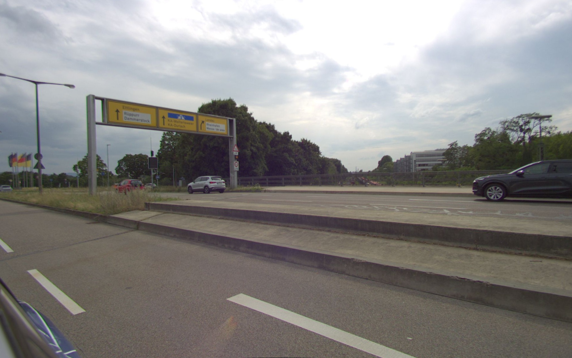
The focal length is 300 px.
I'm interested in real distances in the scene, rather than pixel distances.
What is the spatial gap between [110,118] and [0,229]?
436 inches

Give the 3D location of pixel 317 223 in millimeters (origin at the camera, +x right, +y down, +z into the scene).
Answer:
(815, 1006, 6768)

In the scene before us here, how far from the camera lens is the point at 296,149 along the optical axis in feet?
228

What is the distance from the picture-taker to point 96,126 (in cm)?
2025

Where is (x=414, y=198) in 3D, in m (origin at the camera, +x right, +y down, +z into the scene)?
(7.08, 1.06, 15.81)

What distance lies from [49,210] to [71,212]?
14.9 ft

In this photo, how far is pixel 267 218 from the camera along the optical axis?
306 inches

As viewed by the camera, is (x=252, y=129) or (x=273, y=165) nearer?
(x=252, y=129)

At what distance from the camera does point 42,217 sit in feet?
51.7

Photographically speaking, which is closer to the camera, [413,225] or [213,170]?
[413,225]

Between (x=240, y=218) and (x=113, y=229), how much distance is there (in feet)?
17.6

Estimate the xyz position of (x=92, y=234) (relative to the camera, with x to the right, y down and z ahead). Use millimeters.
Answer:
(-6198, 1807, 9733)

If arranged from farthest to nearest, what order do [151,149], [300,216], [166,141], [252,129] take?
[166,141]
[151,149]
[252,129]
[300,216]

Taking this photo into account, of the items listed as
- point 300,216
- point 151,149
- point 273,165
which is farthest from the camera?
point 273,165

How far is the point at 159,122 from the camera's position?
23601 millimetres

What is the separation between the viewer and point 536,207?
10.1 meters

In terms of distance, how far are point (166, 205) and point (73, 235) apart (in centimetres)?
356

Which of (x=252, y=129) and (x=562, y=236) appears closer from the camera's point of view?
(x=562, y=236)

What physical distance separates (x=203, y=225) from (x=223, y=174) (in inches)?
1261

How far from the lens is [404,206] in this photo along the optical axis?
37.6 ft

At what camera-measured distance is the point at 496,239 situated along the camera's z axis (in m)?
4.58

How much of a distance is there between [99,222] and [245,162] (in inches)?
1172

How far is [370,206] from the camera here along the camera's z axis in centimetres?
1170
